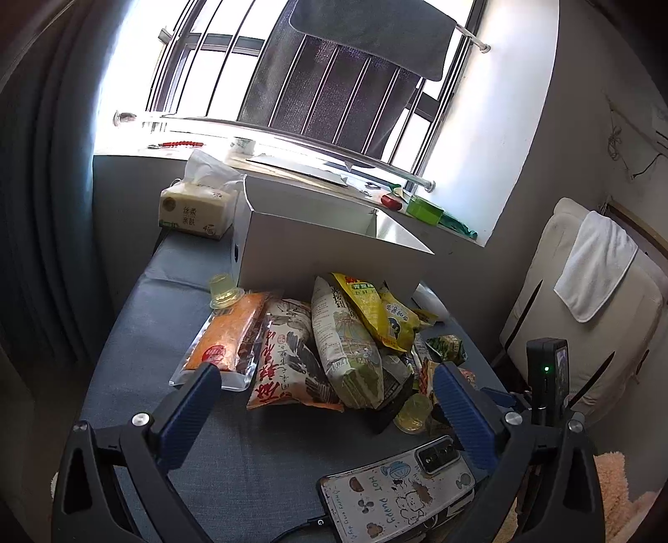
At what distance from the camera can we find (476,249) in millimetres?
739

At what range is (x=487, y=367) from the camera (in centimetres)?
38.1

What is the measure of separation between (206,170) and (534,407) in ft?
1.934

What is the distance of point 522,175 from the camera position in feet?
1.979

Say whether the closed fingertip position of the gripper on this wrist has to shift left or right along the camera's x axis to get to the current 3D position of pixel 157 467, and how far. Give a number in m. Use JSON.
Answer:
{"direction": "left", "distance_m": 0.044}

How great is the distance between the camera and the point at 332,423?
0.727 ft

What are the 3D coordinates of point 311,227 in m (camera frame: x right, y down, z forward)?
(-0.021, -0.074, 0.300)

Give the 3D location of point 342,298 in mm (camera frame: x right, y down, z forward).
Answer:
(15, 10, 291)

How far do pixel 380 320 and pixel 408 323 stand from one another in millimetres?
51

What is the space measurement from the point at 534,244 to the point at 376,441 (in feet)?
3.306

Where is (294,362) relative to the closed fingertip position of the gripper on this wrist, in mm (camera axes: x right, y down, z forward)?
(-29, 28, 84)

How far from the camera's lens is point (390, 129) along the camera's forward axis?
2.857 feet

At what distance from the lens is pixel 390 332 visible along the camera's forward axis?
27.7cm

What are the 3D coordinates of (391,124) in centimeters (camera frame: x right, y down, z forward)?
(25.3, -66.3, 85.5)

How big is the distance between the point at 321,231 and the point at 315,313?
0.332 feet

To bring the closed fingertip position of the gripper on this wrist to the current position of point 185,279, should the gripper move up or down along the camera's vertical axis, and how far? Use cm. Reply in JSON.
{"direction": "up", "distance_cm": 4.9}

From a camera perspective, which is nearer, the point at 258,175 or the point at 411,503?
the point at 411,503

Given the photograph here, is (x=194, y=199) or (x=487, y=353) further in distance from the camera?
(x=487, y=353)

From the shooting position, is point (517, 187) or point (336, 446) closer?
point (336, 446)

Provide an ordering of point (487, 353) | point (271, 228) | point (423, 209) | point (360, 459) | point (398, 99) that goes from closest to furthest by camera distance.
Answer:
point (360, 459) < point (271, 228) < point (423, 209) < point (398, 99) < point (487, 353)

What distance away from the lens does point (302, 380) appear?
0.204 metres

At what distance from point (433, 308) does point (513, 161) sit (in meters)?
0.657

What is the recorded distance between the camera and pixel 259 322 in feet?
0.829

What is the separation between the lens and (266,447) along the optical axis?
18.0 centimetres

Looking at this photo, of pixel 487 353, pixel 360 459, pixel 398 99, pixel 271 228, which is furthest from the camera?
pixel 487 353

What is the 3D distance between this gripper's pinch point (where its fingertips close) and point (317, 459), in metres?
0.124

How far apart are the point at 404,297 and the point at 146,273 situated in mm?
403
